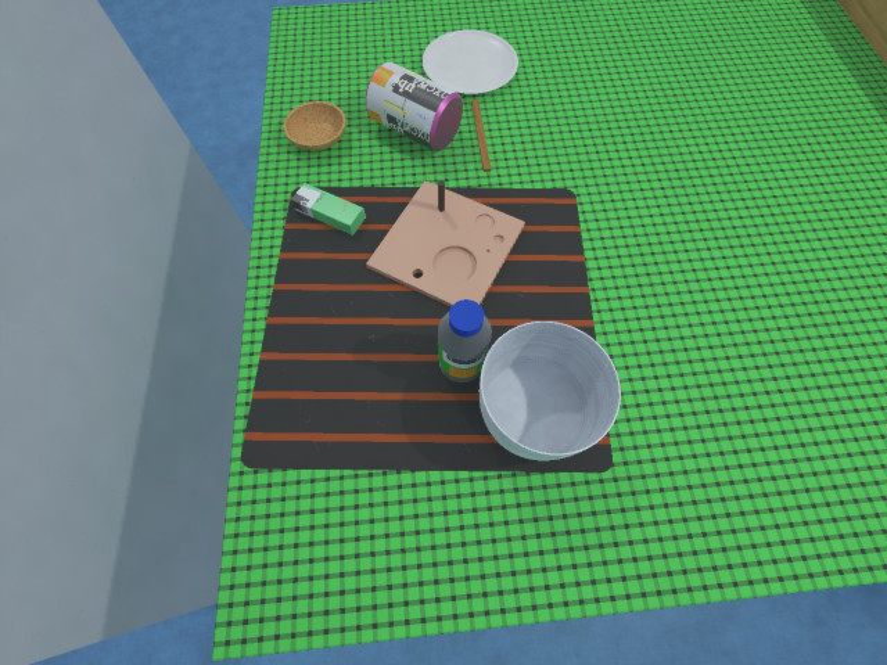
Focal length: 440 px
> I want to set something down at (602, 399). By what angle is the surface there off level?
85 degrees
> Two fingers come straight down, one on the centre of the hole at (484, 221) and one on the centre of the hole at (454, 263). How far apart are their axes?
2.8 inches
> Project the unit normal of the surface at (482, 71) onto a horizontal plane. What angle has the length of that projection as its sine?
0 degrees
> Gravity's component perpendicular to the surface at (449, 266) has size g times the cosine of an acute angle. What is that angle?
0 degrees
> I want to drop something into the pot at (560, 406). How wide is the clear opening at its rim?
4.6 inches
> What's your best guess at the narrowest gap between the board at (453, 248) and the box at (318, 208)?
1.6 inches
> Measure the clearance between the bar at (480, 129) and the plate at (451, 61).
0.3 inches
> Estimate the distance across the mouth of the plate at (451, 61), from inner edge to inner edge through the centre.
5.3 inches
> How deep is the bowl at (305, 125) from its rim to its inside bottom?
0.8 inches
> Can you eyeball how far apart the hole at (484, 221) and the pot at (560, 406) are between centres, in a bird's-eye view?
9.2 inches
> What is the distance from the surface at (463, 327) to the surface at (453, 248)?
7.5 inches
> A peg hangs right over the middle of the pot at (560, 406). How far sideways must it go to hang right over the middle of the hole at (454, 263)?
7.4 inches
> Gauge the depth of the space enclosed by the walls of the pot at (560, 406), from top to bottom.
3.3 inches
